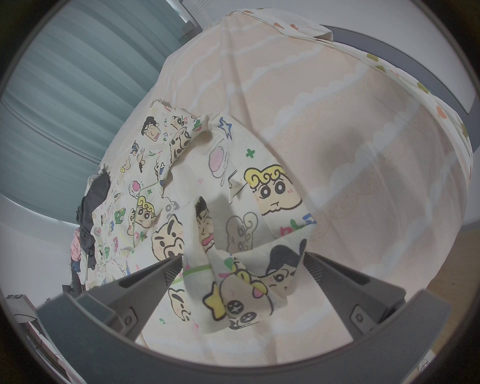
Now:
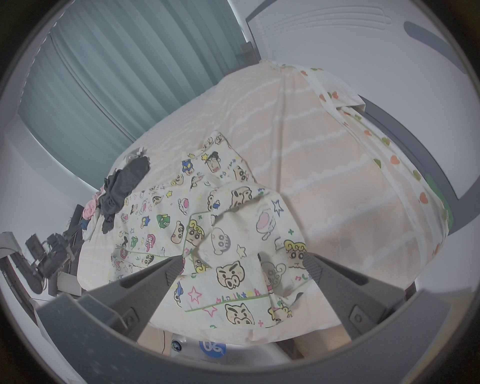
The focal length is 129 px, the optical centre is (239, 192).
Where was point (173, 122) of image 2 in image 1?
[127, 126]
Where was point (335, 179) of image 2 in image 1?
[337, 95]
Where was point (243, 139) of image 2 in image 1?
[188, 96]
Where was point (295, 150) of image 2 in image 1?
[262, 77]
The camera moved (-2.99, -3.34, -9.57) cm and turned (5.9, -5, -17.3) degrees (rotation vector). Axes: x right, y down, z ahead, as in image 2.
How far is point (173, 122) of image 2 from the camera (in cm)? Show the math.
Match in image 1: (127, 126)
Lens distortion: too large to triangulate
Depth ≈ 79.0 cm
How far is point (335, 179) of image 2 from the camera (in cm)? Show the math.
Match in image 1: (337, 95)
Lens distortion: too large to triangulate
Depth ≈ 18.7 cm
